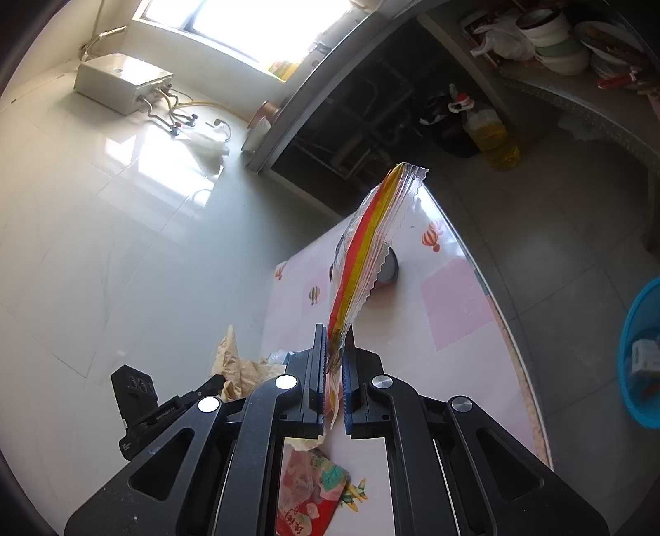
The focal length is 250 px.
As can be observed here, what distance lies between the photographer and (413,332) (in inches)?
11.58

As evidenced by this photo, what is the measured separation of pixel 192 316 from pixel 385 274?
557 millimetres

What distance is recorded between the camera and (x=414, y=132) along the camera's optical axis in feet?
4.214

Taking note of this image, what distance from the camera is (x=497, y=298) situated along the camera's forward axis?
0.649 m

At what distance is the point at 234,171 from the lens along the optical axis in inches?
41.20

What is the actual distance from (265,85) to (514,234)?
1.555 m

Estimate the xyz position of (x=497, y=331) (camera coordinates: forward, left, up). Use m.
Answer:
(0.205, -0.153, -0.058)

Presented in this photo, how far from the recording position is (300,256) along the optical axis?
2.463 feet

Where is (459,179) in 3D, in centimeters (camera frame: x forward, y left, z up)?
(101.1, -55.1, 41.3)

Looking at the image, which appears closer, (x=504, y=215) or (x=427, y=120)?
(x=504, y=215)

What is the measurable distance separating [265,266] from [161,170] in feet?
1.921

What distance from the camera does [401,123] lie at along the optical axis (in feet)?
3.998

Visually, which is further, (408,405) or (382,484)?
(382,484)

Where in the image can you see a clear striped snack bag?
[371, 239]

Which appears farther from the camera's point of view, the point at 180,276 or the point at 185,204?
the point at 185,204

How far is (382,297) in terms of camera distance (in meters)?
0.372

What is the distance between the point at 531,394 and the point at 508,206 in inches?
31.85

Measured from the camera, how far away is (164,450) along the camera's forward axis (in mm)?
41
